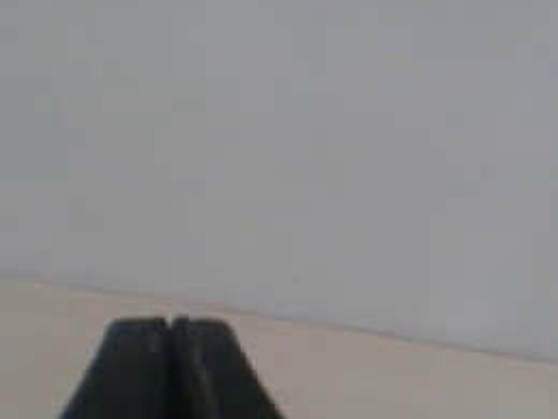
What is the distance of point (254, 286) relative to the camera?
30.45 inches

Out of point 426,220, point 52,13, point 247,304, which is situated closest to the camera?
point 52,13

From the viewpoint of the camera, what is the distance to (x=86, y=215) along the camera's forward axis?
75.4 cm

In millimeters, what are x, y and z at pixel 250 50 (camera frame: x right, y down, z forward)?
(-18, -102, 676)

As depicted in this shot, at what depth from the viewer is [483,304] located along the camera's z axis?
764 mm

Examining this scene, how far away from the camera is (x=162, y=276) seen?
775 millimetres

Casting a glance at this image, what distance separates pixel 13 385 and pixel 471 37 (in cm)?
36.3

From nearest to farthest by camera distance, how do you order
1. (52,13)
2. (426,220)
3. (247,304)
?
(52,13) → (426,220) → (247,304)

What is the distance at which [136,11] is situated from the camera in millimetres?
668

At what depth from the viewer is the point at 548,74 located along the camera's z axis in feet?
2.195

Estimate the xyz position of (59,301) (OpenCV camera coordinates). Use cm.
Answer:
(-16.0, 6.8, 76.7)

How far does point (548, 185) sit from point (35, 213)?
13.92 inches

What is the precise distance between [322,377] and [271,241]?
0.098 meters

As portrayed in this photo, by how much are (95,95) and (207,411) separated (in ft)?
2.052

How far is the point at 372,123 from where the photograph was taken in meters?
0.697

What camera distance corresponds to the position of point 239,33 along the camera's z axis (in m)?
0.670

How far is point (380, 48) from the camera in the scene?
0.668 meters

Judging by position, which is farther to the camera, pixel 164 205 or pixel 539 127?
pixel 164 205

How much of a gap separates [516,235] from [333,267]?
124 millimetres

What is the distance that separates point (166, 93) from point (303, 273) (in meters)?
0.167

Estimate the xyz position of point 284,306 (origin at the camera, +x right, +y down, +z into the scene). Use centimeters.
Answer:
(0.3, 7.0, 78.0)

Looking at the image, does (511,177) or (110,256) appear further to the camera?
(110,256)

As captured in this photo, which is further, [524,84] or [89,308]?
[89,308]
